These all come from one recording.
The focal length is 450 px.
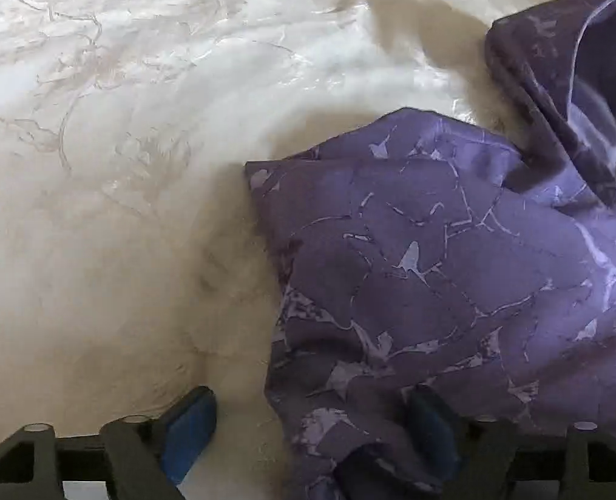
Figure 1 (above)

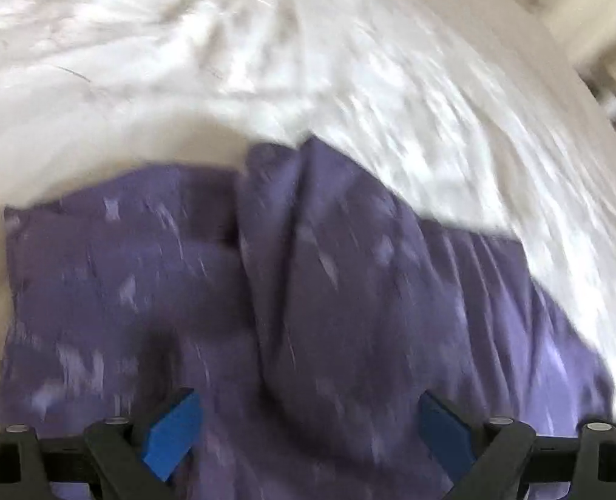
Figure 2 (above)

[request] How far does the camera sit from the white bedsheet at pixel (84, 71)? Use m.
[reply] Estimated at 0.273 meters.
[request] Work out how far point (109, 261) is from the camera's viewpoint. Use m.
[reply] Its depth is about 0.187 meters.
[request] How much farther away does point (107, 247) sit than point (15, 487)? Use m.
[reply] Approximately 0.131 meters.
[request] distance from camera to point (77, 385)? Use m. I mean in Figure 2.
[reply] It's roughly 0.152 meters from the lens.
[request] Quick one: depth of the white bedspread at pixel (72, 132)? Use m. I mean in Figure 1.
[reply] Estimated at 0.183 meters.
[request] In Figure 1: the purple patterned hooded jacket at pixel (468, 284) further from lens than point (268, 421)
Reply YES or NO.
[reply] YES
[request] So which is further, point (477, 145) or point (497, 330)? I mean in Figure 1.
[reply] Looks like point (477, 145).
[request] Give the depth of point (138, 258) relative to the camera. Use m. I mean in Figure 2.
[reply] Somewhere near 0.196 meters.
